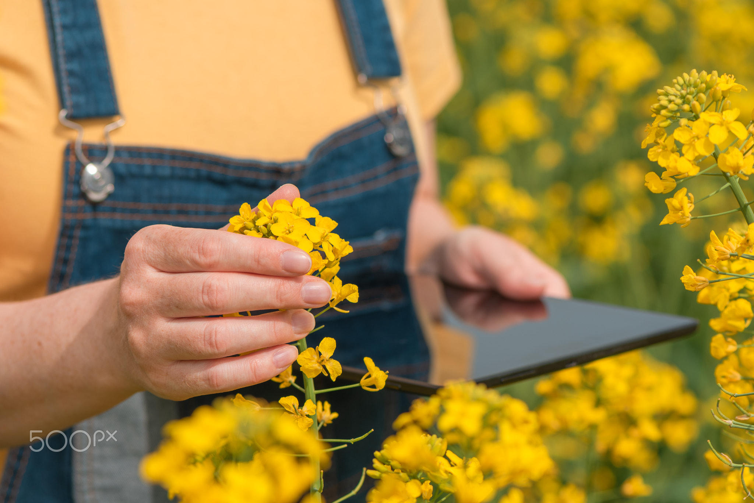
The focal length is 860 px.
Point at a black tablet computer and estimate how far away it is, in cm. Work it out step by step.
Position in the image: (544, 337)
Edges: (345, 367), (692, 319)
Size in the image = sqrt((692 - 345)^2 + (367 - 319)^2) = 350 px
Real size ≈ 20.4 cm
Distance = focal length * real size / size in the image = 860 * 20.4 / 350 = 50.1 cm
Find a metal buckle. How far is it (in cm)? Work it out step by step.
Position in the image: (91, 169)
Edges: (65, 109), (102, 201)
Size in the image = sqrt((102 - 65)^2 + (201 - 109)^2) = 99 px
Real size ≈ 6.0 cm
Distance = focal length * real size / size in the image = 860 * 6.0 / 99 = 52.1 cm
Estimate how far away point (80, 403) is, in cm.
43.8
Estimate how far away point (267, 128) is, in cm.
60.1
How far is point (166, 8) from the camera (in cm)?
56.9
